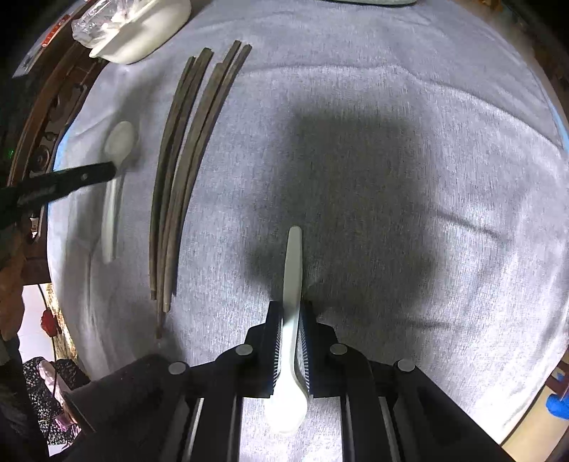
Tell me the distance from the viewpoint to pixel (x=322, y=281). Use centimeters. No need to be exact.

About 12 cm.

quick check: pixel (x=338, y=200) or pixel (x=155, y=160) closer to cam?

Pixel (x=338, y=200).

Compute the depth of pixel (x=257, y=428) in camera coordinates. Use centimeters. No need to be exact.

About 13 cm.

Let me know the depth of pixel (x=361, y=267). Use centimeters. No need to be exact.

About 11 cm.

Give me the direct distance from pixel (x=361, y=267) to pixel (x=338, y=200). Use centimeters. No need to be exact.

About 4 cm.

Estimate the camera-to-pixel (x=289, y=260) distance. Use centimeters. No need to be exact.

About 12 cm.

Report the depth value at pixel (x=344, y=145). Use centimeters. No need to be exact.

About 11 cm.

